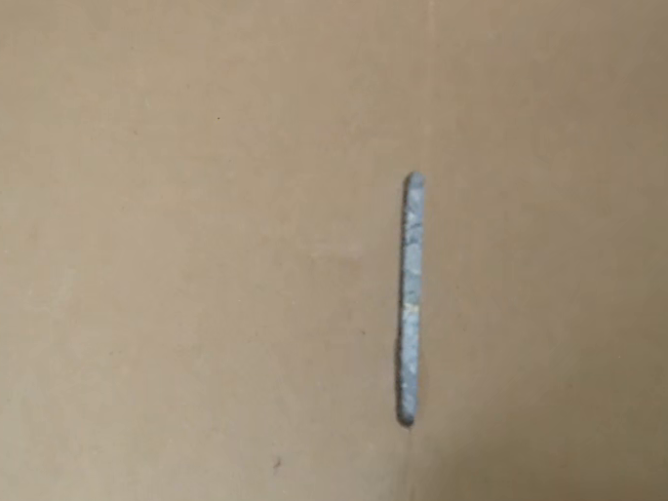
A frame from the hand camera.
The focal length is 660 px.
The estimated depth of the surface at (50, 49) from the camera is 137 mm.
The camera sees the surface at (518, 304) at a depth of 101 mm.
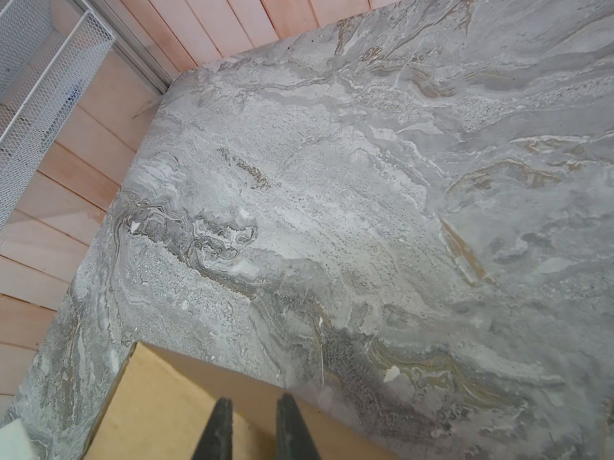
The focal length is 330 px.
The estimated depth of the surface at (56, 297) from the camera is 508 mm.
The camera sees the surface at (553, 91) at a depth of 275 mm.
